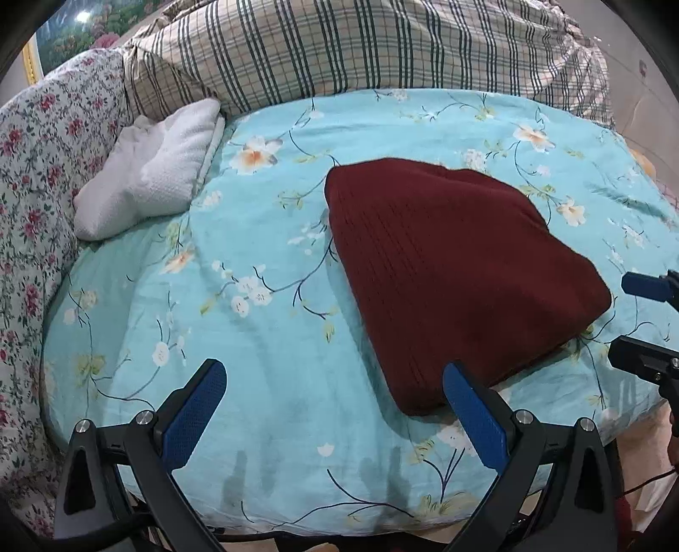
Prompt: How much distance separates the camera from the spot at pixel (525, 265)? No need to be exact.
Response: The estimated depth of the spot at pixel (525, 265) from the camera is 163 millimeters.

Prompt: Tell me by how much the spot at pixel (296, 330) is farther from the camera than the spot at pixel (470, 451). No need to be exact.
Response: Relative to the spot at pixel (470, 451), the spot at pixel (296, 330) is further back by 75 millimeters.

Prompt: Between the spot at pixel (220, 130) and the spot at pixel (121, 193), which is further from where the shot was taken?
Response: Of the spot at pixel (121, 193) and the spot at pixel (220, 130), the one farther from the camera is the spot at pixel (220, 130).

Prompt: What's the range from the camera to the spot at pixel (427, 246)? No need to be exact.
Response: From where the picture was taken, the spot at pixel (427, 246) is about 182 millimeters away.

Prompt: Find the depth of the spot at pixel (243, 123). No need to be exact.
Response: The depth of the spot at pixel (243, 123) is 452 millimeters.

